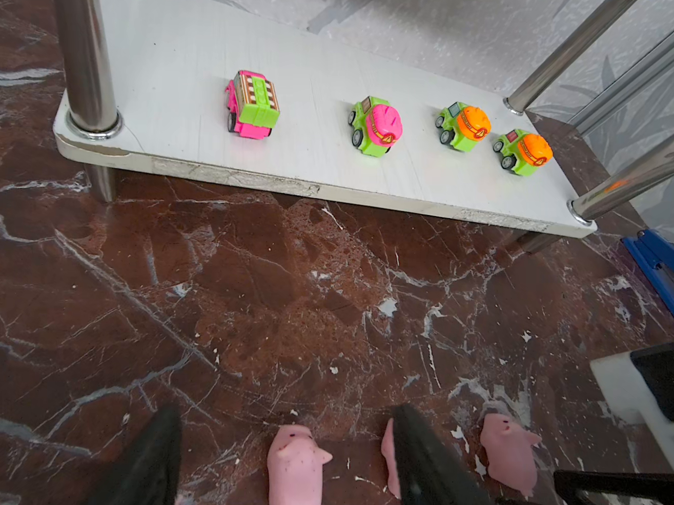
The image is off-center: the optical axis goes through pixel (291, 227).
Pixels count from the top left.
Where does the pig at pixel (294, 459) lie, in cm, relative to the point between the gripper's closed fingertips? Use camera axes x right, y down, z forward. (0.3, 6.9, 9.8)
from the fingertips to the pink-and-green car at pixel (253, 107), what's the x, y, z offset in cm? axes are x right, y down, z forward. (-2.3, -12.4, 12.9)
